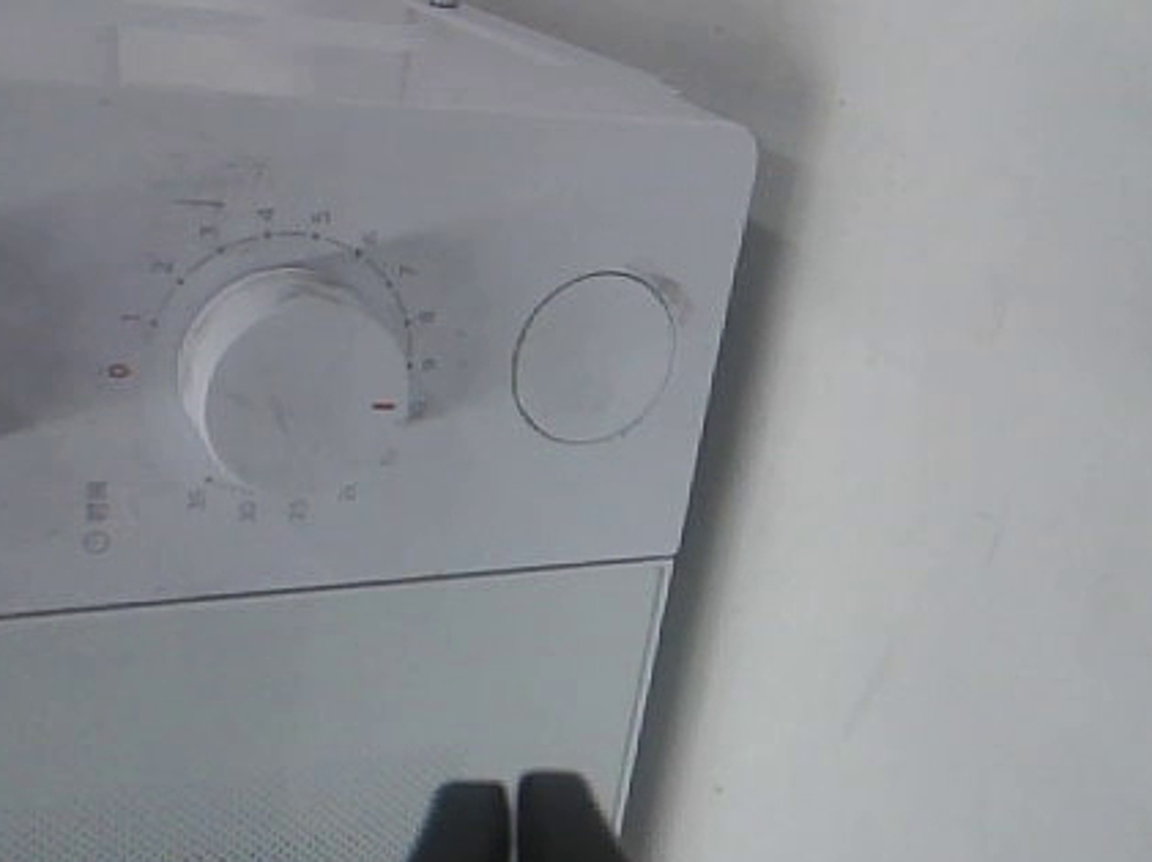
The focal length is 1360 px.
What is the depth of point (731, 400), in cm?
29.4
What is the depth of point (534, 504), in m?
0.274
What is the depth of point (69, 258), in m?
0.219
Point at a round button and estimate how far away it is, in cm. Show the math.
Position in the image: (595, 351)
Edges: (595, 275), (595, 441)
Span in the image = 441 - 275 = 166 px
Real span ~ 3.4 cm
Distance = focal length * real span / span in the image = 1360 * 3.4 / 166 = 27.9 cm
